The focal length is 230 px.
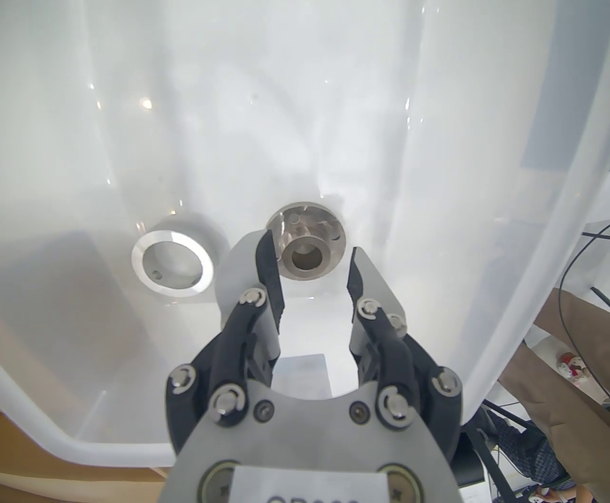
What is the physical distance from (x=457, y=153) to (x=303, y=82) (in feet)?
0.351

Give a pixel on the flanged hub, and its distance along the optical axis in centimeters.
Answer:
(306, 240), 14.0 centimeters

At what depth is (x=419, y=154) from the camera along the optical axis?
0.477 ft

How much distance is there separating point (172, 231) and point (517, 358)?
38.54 inches

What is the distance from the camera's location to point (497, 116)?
139mm

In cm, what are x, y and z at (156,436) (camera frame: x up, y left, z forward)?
(-8.6, 6.9, 9.8)

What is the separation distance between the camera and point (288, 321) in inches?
7.58

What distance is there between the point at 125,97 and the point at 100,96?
0.043ft

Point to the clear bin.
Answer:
[69, 446]

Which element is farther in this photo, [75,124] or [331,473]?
[75,124]

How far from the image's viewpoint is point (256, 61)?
0.114 meters

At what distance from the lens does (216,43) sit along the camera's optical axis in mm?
108

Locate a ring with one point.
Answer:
(172, 266)

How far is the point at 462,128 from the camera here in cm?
14.1

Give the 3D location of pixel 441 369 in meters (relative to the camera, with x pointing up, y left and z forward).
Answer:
(-0.039, -0.045, 0.073)

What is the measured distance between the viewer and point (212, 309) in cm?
17.8

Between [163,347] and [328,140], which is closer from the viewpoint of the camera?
[328,140]

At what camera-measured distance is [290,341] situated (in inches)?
8.05

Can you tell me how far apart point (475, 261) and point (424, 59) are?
0.152m

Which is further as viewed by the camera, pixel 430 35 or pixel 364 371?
pixel 430 35
